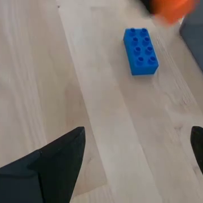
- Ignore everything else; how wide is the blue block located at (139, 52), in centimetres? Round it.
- Probably around 3 centimetres.
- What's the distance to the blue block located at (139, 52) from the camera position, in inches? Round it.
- Looks like 9 inches.
